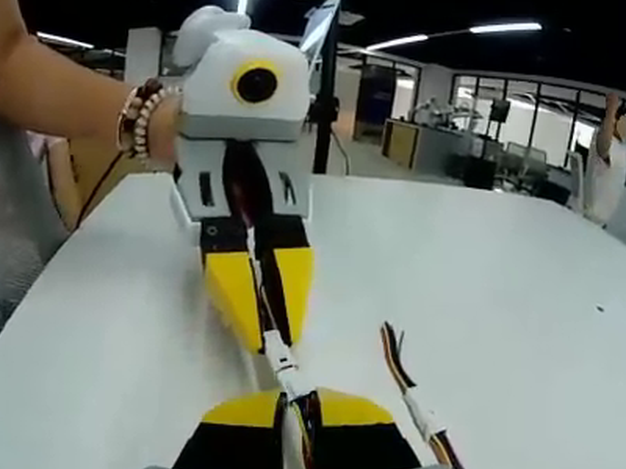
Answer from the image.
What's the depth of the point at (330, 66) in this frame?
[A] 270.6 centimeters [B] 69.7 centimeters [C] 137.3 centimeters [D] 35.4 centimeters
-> B
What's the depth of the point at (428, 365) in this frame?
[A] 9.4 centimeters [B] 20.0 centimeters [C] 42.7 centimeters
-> B
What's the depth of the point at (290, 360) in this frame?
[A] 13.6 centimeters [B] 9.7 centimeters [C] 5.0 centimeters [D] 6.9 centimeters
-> A
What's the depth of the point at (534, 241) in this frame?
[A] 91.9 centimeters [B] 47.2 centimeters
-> B
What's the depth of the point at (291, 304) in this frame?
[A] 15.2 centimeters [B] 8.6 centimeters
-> A
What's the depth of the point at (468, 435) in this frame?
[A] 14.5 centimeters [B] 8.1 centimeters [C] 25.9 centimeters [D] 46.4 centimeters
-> A
